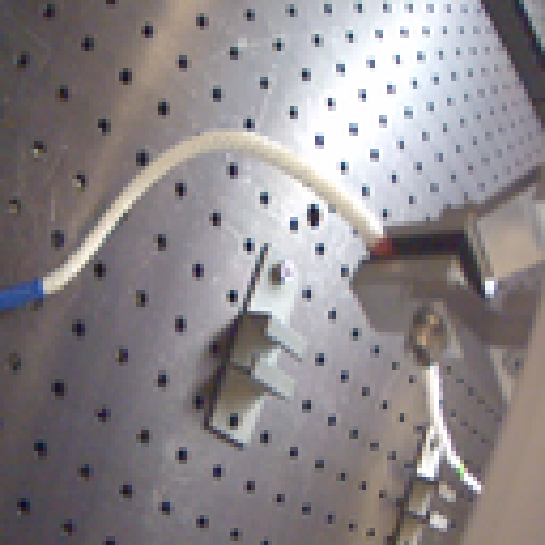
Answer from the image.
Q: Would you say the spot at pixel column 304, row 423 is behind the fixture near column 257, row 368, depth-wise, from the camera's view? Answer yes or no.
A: yes
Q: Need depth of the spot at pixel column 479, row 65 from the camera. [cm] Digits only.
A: 42.4
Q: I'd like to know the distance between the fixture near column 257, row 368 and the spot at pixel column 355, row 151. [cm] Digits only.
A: 14.7
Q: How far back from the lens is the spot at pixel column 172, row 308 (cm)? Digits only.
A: 23.4
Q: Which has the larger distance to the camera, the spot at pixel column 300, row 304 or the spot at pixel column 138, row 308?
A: spot at pixel column 300, row 304
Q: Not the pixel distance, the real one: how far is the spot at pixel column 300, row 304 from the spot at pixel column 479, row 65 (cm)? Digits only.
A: 30.5
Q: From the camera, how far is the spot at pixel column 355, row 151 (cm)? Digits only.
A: 31.3
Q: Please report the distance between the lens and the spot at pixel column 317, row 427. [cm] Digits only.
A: 29.3
